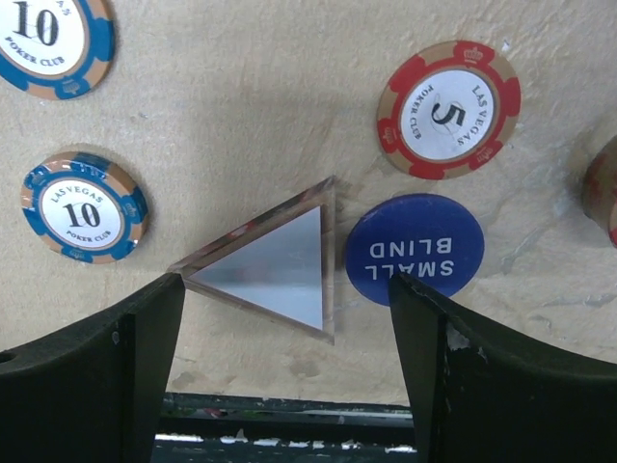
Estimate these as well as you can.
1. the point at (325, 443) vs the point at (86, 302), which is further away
the point at (325, 443)
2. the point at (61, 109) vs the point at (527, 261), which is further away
the point at (527, 261)
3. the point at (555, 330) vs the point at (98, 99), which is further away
the point at (555, 330)
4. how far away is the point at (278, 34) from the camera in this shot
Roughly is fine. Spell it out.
eleven centimetres
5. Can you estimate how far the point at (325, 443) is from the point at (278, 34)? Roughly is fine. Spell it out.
nineteen centimetres
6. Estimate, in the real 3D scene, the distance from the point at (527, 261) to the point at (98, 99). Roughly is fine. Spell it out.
fifteen centimetres
